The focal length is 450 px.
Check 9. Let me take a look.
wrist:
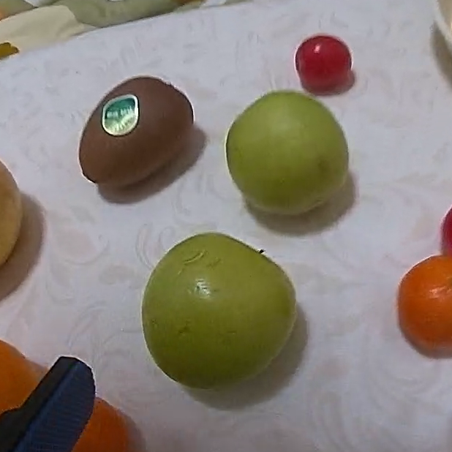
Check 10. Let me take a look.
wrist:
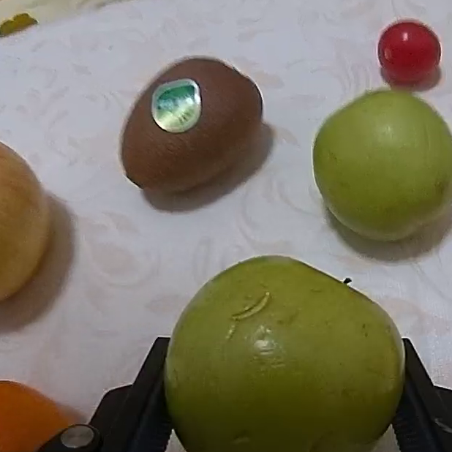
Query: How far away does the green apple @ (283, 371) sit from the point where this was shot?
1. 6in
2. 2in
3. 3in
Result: 3.
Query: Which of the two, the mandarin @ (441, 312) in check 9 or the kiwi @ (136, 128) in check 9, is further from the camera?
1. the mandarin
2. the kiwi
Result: 2.
